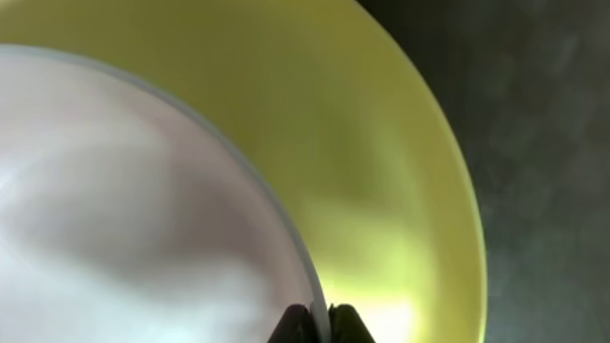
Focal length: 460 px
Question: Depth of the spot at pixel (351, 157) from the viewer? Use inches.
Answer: ~4.9 inches

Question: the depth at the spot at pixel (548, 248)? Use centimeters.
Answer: ~12.8 centimeters

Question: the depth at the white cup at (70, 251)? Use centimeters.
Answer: ~12.7 centimeters

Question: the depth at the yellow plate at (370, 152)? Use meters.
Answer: ~0.125 meters

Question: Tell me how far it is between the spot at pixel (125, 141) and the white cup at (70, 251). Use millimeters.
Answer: ~35 millimeters

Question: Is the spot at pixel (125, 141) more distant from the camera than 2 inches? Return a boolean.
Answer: true

